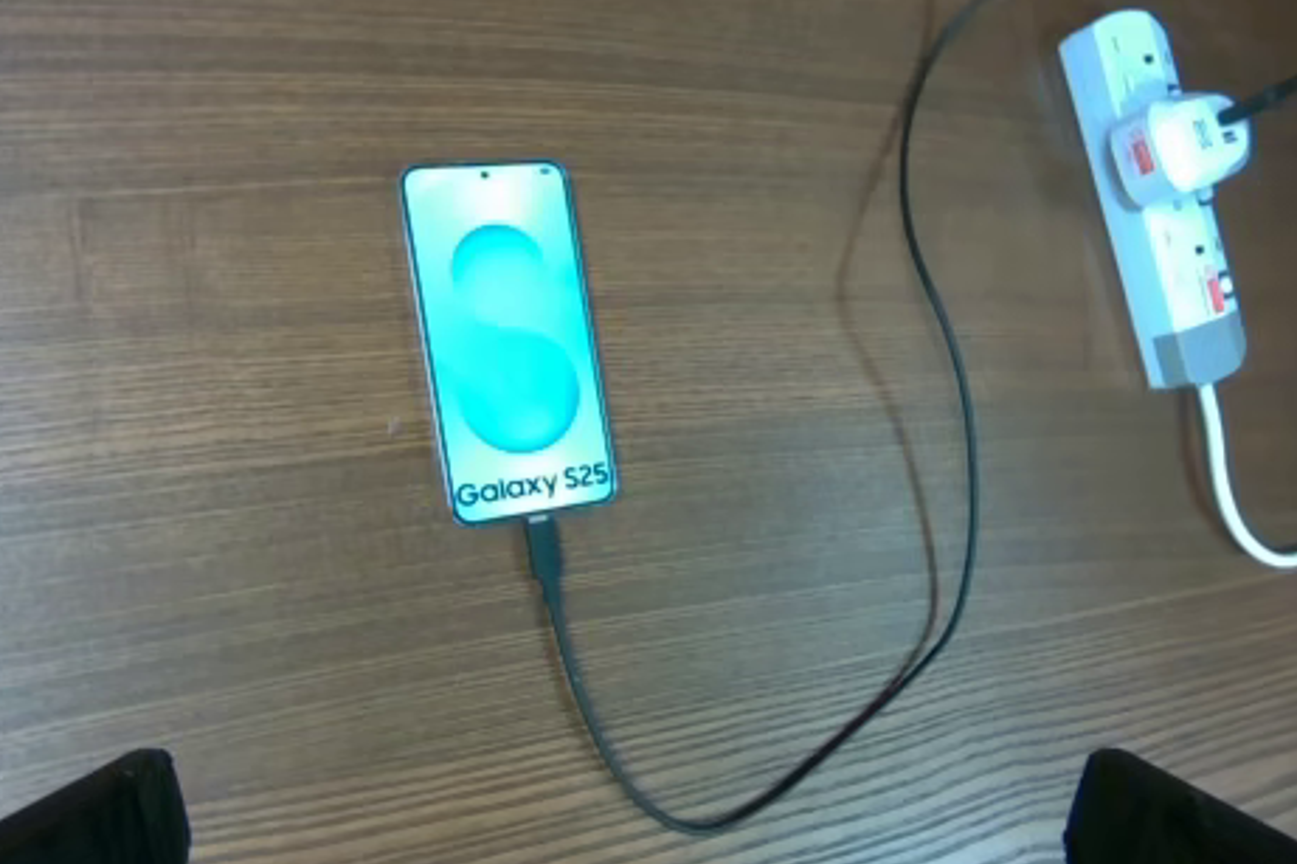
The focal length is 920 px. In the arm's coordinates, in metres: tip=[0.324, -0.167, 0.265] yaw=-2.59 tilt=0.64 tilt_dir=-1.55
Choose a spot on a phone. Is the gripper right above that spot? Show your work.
Phone: at (524, 443)
Going straight down, the gripper lands at: (378, 619)
Gap right in the image ≈ 0.055 m
Gap up in the image ≈ 0.072 m
Image right, in the arm's axes = (cos(yaw), sin(yaw)) = (cos(-2.59), sin(-2.59)) = (-0.852, -0.524)
Image up, in the arm's axes = (-sin(yaw), cos(yaw)) = (0.524, -0.852)
Move = gap right * image right + gap up * image up = 0.055 * (-0.852, -0.524) + 0.072 * (0.524, -0.852) = (-0.009, -0.090) m
Target = tip + move = (0.324, -0.167) + (-0.009, -0.090) = (0.315, -0.257) m
Length of the move = sqrt((-0.009)^2 + (-0.090)^2) = 0.090 m
Lined up (within 0.02 m)? 0.090 >= 0.02, so no
